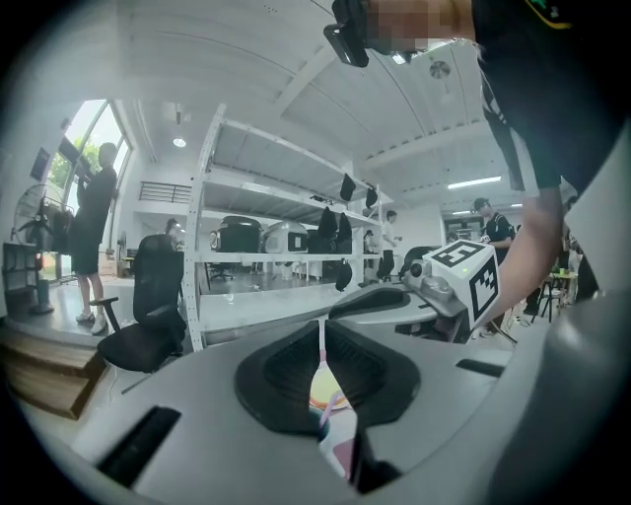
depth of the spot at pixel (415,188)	351.8 cm.
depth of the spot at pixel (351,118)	163.0 cm.
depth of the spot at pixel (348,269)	128.6 cm.
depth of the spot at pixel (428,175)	276.5 cm.
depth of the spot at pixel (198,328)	59.1 cm.
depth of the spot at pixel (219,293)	243.5 cm.
